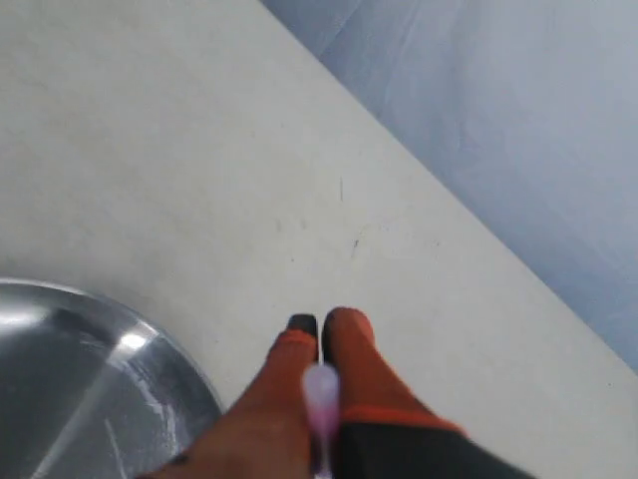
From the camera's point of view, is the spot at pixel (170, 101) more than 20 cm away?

Yes.

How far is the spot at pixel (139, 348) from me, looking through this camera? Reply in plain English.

From the lens, the spot at pixel (139, 348) is about 29.2 cm away.

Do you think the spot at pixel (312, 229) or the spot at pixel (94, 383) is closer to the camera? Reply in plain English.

Looking at the spot at pixel (312, 229) and the spot at pixel (94, 383), the camera sits closer to the spot at pixel (94, 383).

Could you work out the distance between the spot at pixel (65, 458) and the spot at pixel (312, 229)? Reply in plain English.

The Euclidean distance from the spot at pixel (65, 458) to the spot at pixel (312, 229) measures 24.6 cm.

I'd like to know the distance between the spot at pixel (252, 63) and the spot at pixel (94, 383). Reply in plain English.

Straight-line distance, the spot at pixel (252, 63) to the spot at pixel (94, 383): 32.5 cm.

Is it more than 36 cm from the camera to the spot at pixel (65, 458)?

No.

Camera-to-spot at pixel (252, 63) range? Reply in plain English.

From the viewpoint of this photo, the spot at pixel (252, 63) is 48.3 cm away.

